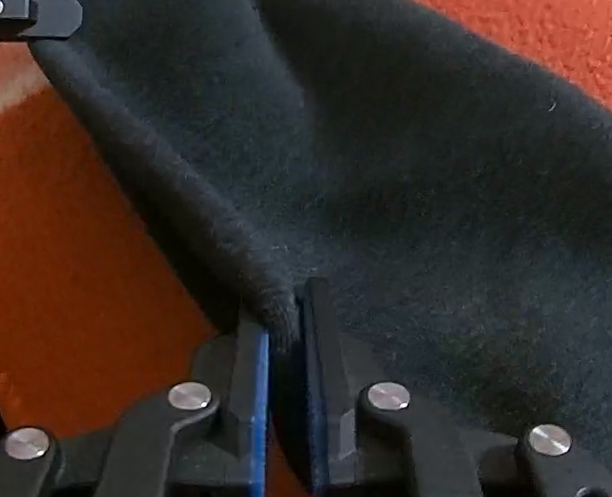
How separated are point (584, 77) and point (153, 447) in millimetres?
210

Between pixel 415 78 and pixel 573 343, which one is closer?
pixel 573 343

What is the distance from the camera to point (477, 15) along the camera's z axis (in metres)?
0.211

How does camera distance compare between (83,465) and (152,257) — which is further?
(152,257)

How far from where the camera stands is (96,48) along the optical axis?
0.178m

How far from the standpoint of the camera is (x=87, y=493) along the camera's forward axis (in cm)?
6.7

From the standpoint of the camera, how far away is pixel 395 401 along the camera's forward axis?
0.262ft

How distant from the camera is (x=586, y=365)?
0.122m

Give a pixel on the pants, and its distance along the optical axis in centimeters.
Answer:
[453, 153], 15.1 centimeters

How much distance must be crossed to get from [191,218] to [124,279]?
7.1 cm

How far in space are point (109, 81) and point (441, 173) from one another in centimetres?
12.0

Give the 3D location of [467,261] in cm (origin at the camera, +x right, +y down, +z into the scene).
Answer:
(4.5, 0.4, 14.1)

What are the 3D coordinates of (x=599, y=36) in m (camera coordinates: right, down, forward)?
(0.136, -0.090, 0.199)

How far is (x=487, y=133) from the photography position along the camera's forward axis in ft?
0.491

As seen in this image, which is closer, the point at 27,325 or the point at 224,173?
the point at 224,173

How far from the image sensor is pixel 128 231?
0.621ft

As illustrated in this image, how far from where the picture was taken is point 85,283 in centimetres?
18.5

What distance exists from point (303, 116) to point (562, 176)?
82 mm
